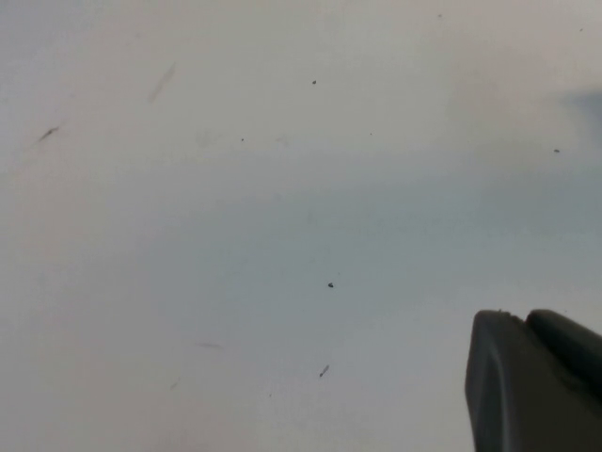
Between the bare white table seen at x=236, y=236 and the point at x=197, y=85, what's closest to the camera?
bare white table seen at x=236, y=236
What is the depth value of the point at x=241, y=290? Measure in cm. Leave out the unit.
32
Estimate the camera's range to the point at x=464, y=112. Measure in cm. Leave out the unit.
39
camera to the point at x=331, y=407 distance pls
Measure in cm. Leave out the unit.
26
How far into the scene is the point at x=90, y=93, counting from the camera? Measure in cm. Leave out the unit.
49
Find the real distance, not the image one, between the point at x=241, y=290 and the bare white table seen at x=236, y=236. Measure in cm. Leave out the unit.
4
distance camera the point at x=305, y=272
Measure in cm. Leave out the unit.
32
